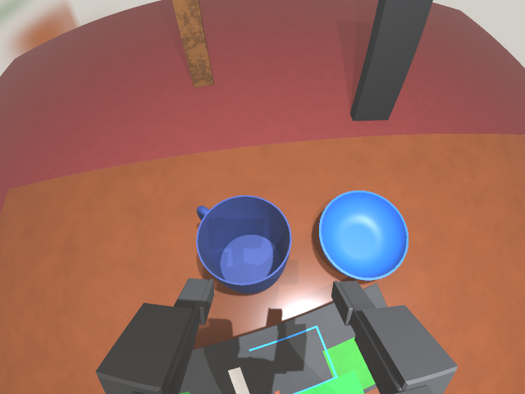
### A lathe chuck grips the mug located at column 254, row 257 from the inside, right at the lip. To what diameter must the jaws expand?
3.8 inches

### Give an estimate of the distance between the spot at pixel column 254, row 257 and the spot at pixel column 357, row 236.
6.0 inches

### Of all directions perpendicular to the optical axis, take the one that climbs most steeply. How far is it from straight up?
61°

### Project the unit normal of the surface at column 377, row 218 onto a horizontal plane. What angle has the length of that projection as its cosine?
50°

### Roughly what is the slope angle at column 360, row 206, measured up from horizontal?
47°

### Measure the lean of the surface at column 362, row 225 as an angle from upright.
88°

